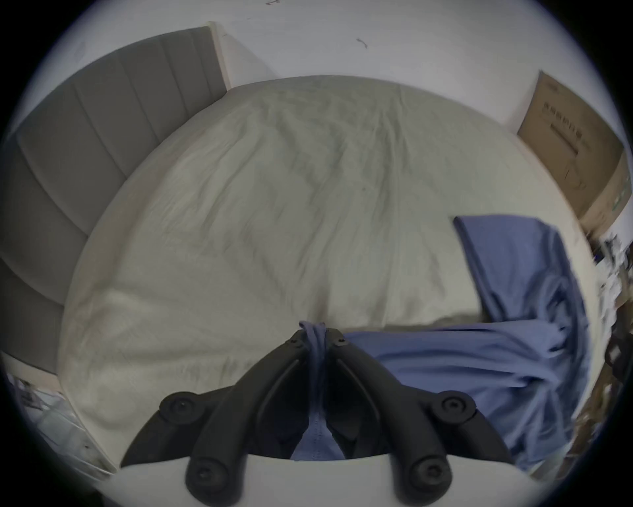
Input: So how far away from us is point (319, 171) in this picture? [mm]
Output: 196mm
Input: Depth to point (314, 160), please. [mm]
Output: 207mm
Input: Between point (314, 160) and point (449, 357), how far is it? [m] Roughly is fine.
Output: 0.24m
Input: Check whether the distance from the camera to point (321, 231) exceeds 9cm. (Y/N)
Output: Y
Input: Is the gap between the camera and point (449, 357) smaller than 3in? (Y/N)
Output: N
